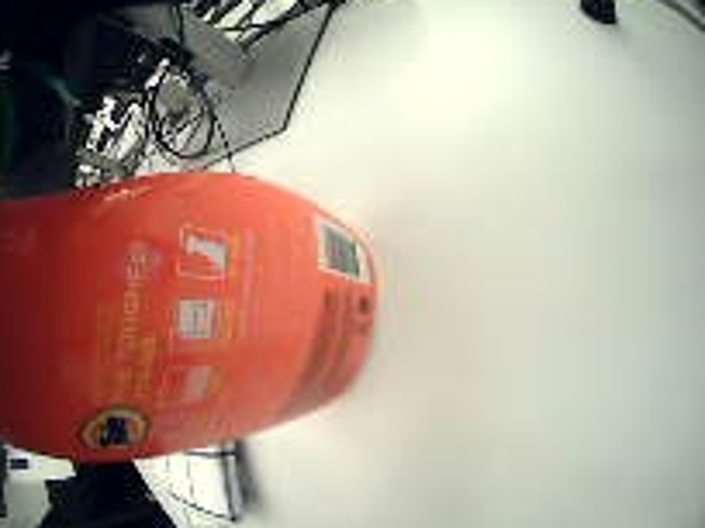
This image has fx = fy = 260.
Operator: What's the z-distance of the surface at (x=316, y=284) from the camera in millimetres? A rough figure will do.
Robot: 108 millimeters.
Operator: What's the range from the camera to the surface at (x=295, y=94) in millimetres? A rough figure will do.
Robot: The camera is 242 millimeters from the surface at (x=295, y=94).
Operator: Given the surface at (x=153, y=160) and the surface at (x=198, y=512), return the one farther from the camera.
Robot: The surface at (x=153, y=160) is deeper.
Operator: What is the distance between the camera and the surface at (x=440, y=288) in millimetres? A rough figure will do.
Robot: Depth: 138 millimeters.
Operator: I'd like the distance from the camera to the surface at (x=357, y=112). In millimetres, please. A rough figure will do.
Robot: 201 millimeters from the camera.
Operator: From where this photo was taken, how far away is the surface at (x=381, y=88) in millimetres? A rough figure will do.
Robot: Somewhere near 195 millimeters.
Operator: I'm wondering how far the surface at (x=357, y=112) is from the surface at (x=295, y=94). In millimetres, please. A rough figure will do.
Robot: It's about 90 millimeters.
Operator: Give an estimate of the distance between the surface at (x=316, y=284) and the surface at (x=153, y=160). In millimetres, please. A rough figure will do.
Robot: 524 millimeters
